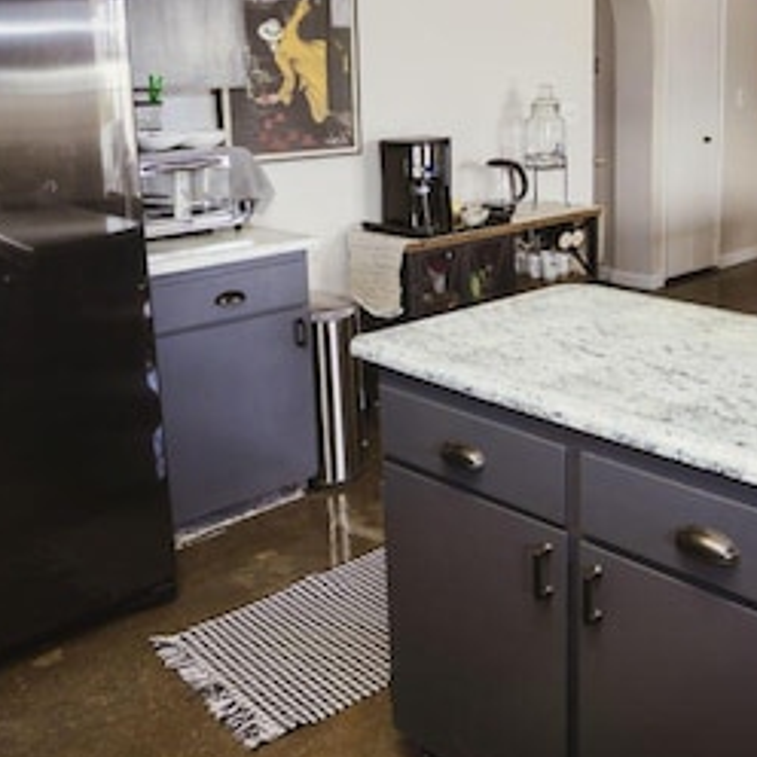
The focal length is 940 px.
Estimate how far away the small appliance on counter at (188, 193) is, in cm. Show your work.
Edges: (140, 199), (252, 199)
True span ~ 36.2 cm
Span in pixels = 252 - 140 = 112 px
Depth = focal length * true span / span in pixels = 940 * 36.2 / 112 = 303.8 cm
